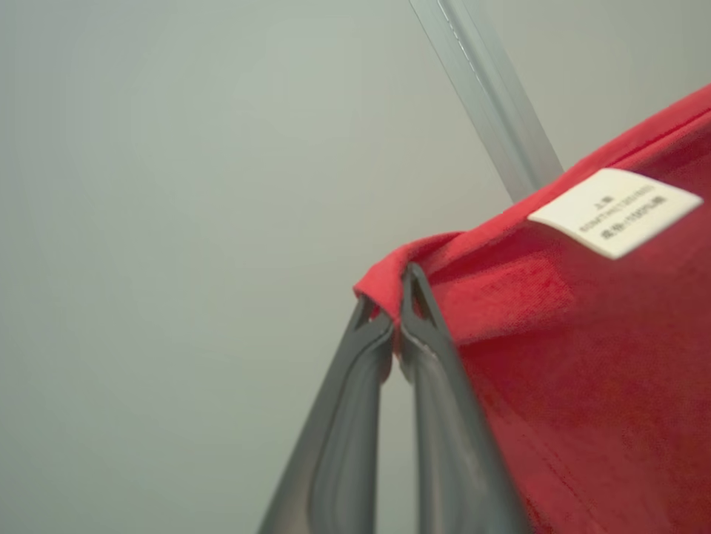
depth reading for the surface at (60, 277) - 392 millimeters.
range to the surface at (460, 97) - 386 millimeters.
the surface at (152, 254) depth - 395 millimeters.
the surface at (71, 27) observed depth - 371 millimeters.
